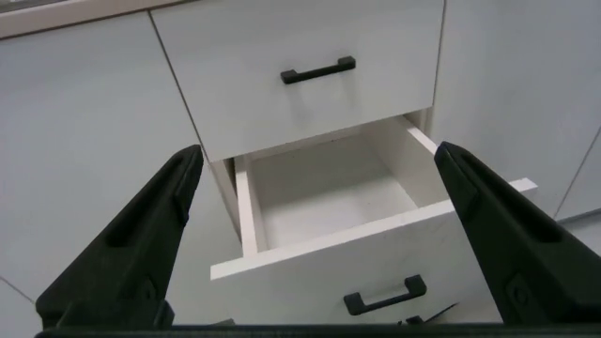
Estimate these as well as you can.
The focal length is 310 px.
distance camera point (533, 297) 7.7 centimeters.
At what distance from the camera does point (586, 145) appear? 66.3 centimeters.
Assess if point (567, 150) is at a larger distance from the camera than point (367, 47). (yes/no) Yes.
